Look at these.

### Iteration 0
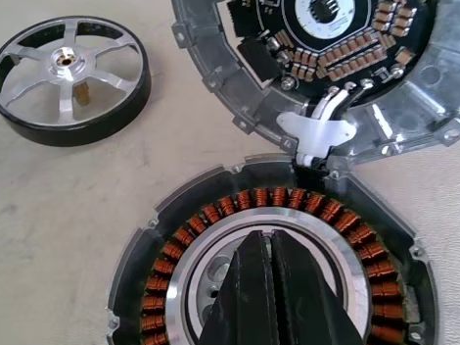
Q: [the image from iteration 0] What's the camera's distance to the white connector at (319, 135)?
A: about 11.4cm
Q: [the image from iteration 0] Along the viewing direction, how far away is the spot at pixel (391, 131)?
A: about 10.4cm

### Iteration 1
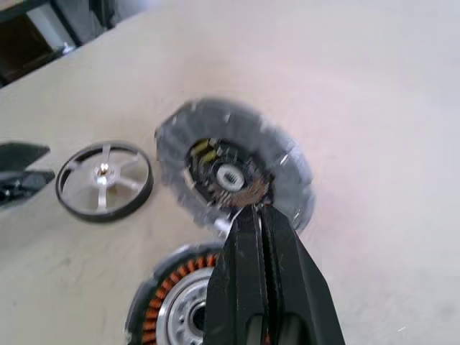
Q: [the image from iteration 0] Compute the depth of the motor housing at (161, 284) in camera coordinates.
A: about 11.8cm
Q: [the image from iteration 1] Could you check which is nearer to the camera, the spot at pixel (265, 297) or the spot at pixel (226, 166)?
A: the spot at pixel (265, 297)

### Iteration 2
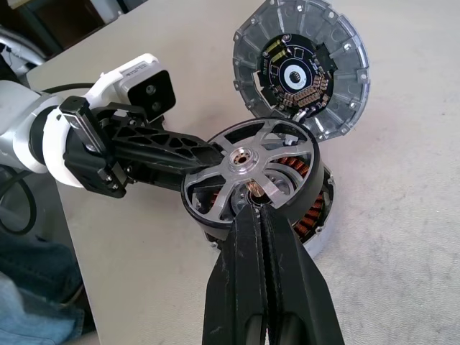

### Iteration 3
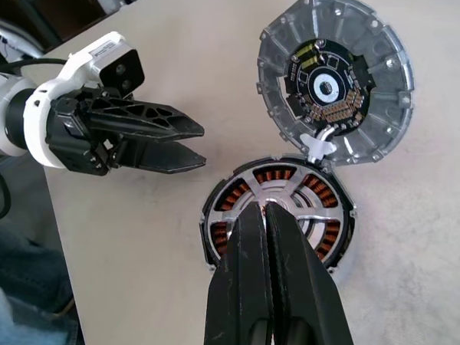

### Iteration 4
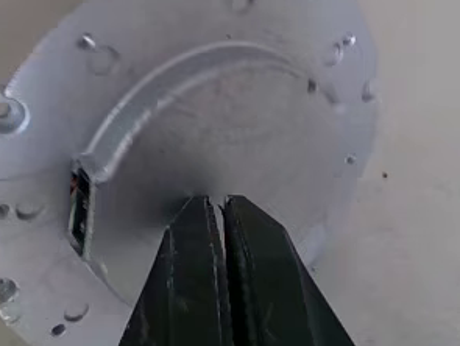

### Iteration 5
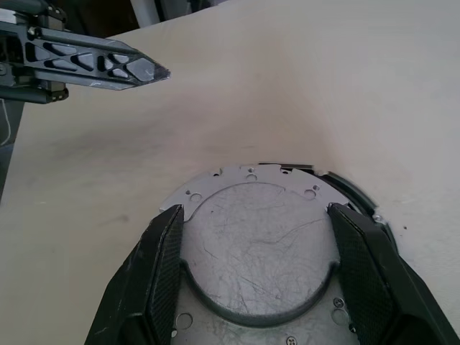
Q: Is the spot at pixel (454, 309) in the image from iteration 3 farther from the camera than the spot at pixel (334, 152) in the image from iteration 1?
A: no
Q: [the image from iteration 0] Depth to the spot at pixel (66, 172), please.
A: about 19.0cm
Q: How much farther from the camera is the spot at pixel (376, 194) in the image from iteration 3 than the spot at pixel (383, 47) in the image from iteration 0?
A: 9.5cm
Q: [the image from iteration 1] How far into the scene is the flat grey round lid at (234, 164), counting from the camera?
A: about 14.1cm
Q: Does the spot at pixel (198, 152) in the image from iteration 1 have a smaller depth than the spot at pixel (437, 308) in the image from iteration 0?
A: no
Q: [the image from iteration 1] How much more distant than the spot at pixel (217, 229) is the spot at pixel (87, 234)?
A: about 7.1cm
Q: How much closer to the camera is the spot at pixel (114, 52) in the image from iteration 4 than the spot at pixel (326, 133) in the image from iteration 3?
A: 7.0cm
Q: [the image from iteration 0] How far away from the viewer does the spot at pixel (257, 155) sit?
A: about 16.4cm
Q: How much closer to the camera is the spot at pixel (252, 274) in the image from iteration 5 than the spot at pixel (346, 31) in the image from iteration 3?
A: 3.7cm
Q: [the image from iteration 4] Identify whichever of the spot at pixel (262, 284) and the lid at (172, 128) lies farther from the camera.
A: the lid at (172, 128)
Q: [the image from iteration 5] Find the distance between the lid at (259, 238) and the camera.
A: about 9.6cm
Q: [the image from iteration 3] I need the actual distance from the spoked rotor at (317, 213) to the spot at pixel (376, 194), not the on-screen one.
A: about 5.3cm
